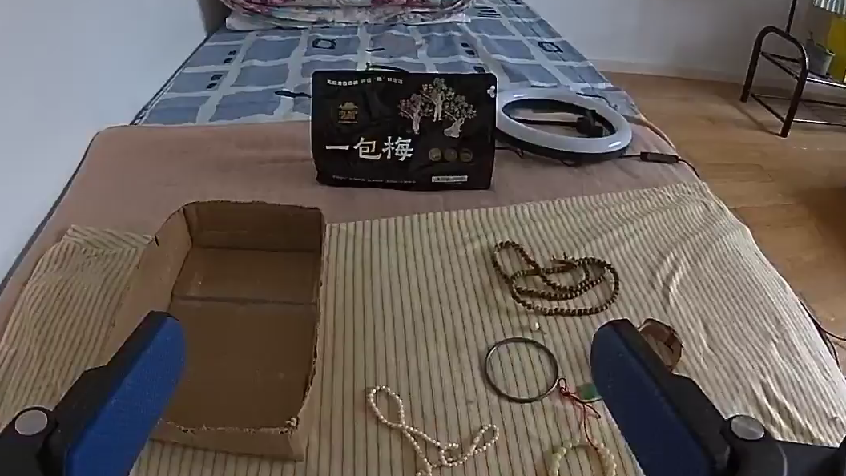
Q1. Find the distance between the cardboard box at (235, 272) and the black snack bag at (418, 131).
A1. 28.4 centimeters.

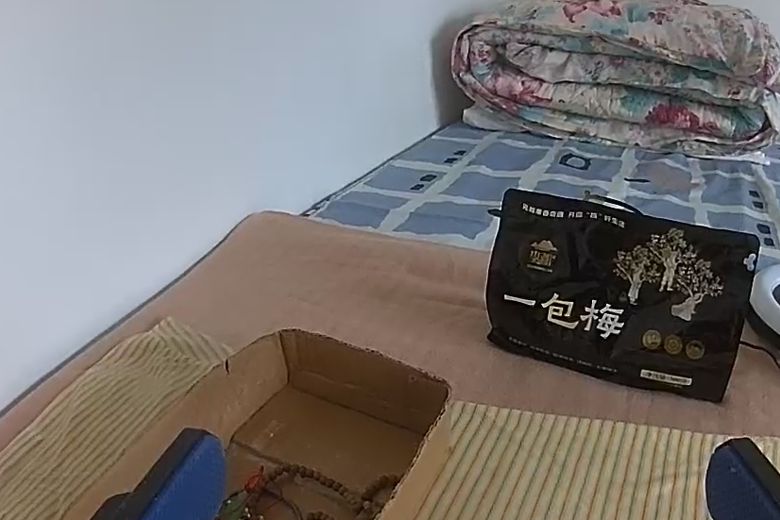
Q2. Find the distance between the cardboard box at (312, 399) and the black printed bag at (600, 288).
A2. 26.7 centimeters.

